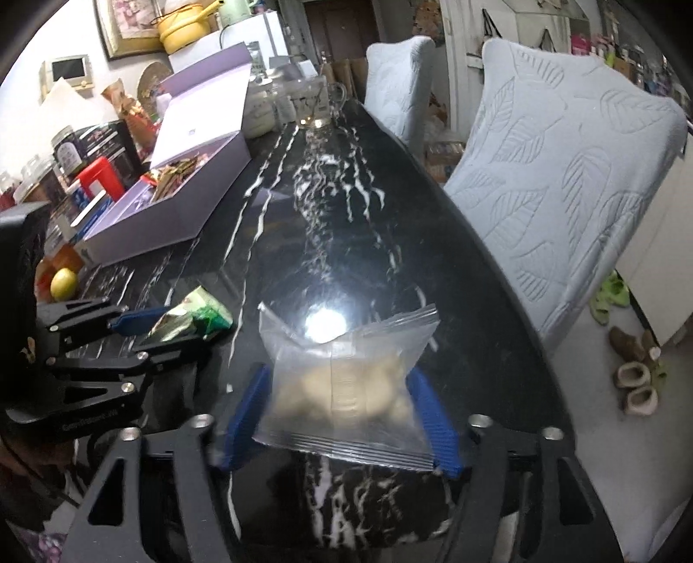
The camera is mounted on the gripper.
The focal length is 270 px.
The additional distance from the camera to the surface at (384, 75), beyond the surface at (493, 351), is 500 millimeters.
The camera sees the surface at (278, 205) at a depth of 265 millimeters.
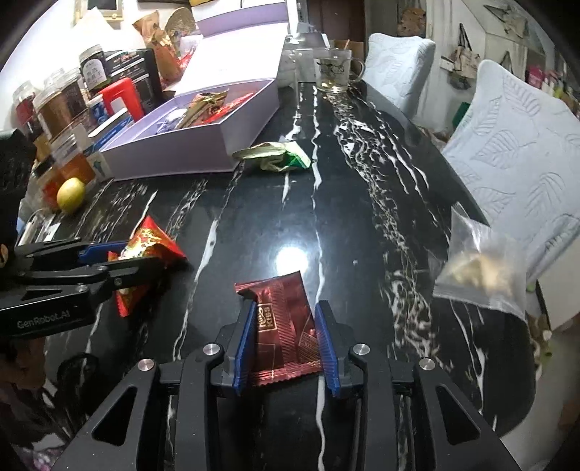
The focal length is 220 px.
The additional distance from the camera to the surface at (434, 90), beyond the surface at (291, 334), is 1097 millimeters.
The camera sees the surface at (442, 303) at a depth of 119 millimeters.
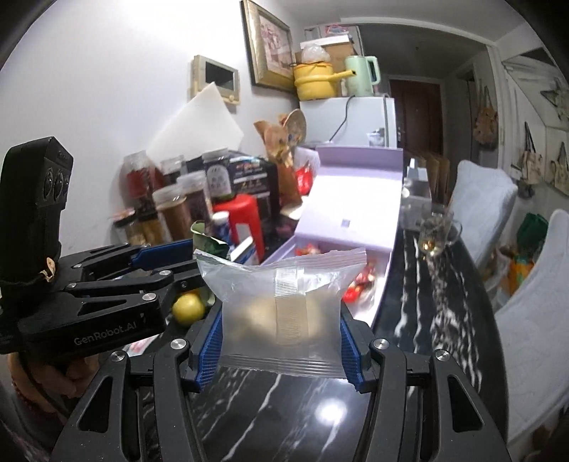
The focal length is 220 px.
The camera sees the surface at (101, 300) at a depth of 72 millimeters.
